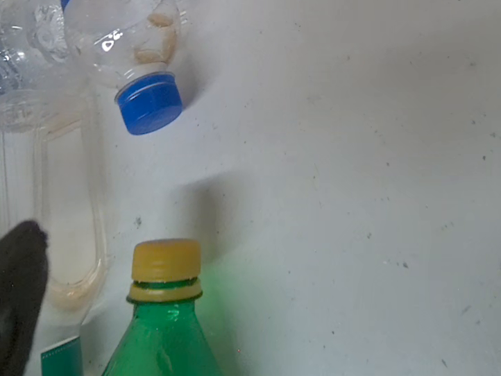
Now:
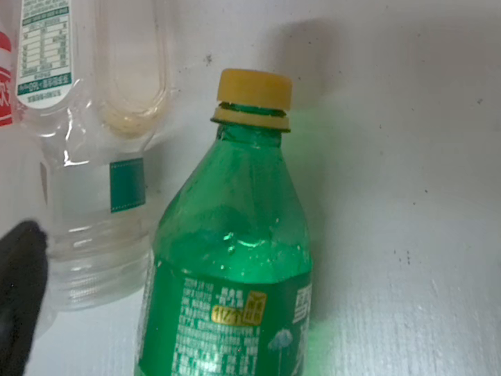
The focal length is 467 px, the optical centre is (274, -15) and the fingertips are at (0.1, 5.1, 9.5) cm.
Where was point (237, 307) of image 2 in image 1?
out of view
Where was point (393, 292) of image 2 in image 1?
out of view
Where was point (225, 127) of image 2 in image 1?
[138, 306]
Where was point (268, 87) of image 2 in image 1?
[177, 258]
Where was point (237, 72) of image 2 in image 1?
[149, 246]
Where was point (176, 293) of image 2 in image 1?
out of view
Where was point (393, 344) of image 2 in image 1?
out of view
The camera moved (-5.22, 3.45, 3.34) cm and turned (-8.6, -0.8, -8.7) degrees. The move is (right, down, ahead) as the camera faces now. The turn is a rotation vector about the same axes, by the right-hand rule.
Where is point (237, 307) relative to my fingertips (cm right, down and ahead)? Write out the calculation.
Match in image 1: out of view, so can't triangulate
Depth by eye ≈ 14.8 cm
Right of the camera ≈ -1.2 cm
Down from the camera ≈ 9.5 cm
Offset = (right, down, depth) - fingertips = (-1.2, 9.5, 14.8) - (0.1, 5.1, 9.5) = (-1.3, 4.4, 5.3) cm
Between the fingers? no
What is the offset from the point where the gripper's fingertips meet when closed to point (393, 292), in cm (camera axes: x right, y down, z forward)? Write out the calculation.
Match in image 1: out of view, so can't triangulate
Depth by eye ≈ 18.5 cm
Right of the camera ≈ 4.7 cm
Down from the camera ≈ 11.4 cm
Offset = (right, down, depth) - fingertips = (4.7, 11.4, 18.5) - (0.1, 5.1, 9.5) = (4.6, 6.3, 9.0) cm
Between the fingers? no
